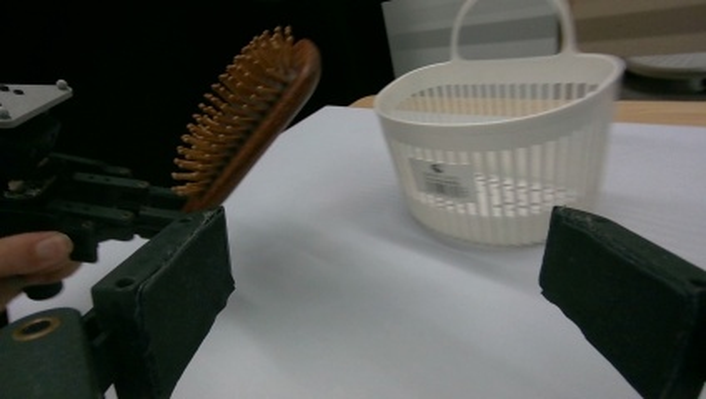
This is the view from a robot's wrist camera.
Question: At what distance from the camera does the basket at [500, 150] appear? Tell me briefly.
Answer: 0.206 metres, roughly.

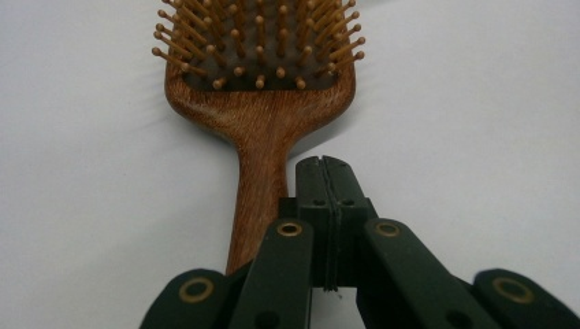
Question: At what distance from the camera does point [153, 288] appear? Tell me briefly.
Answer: 0.101 metres, roughly.

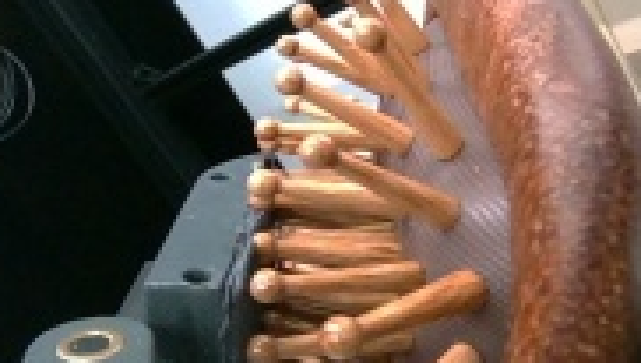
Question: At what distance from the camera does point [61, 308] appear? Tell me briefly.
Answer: 1.401 metres, roughly.

